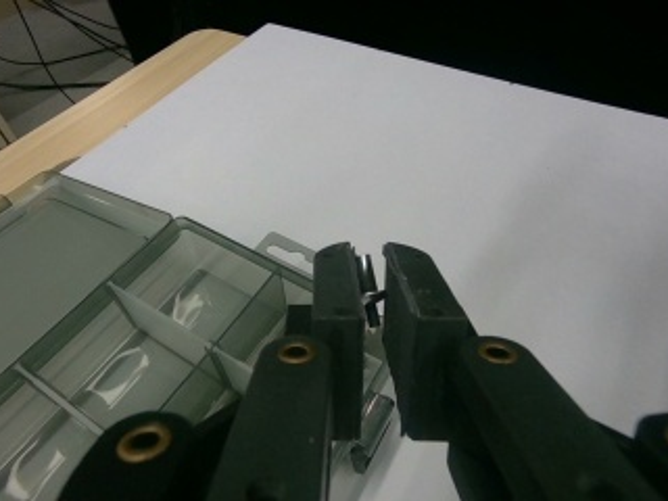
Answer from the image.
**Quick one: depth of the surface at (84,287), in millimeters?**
Looks like 250 mm.

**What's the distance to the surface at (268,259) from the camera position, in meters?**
It's 0.214 m away.

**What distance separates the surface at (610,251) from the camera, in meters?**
Close to 0.263 m.

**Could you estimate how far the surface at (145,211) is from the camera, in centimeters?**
25.6 cm.

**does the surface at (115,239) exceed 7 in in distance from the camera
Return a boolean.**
True

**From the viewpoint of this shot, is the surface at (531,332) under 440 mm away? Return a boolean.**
True

